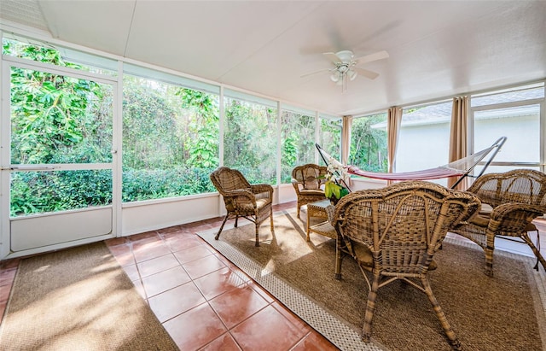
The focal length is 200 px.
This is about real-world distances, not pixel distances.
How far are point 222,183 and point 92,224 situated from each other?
1604mm

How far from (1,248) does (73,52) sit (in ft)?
7.19

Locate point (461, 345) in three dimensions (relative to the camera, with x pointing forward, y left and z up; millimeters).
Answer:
(1103, -1032, -932)

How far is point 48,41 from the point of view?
2139mm

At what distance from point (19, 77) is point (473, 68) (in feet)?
17.7

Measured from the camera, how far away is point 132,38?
217 centimetres

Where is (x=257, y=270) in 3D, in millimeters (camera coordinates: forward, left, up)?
(1842, 145, -868)

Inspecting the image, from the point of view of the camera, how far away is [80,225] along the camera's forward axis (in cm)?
236

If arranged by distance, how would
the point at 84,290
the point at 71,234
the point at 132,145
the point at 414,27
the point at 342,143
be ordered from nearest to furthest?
the point at 84,290
the point at 414,27
the point at 71,234
the point at 132,145
the point at 342,143

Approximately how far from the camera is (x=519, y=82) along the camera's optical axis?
10.9ft

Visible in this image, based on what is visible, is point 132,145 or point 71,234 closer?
point 71,234

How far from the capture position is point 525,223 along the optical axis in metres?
1.73

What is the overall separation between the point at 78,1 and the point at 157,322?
8.35ft

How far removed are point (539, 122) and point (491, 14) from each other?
305 cm

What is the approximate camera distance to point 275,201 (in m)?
4.43

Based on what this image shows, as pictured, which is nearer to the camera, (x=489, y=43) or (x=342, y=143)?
(x=489, y=43)

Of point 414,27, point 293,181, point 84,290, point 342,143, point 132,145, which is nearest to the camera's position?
point 84,290

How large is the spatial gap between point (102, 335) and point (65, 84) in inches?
101

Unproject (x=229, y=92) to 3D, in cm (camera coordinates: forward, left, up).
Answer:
(365, 80, 150)

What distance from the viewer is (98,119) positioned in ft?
7.99

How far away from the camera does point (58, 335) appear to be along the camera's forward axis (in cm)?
117

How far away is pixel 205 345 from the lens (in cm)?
111

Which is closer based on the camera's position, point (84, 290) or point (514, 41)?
point (84, 290)
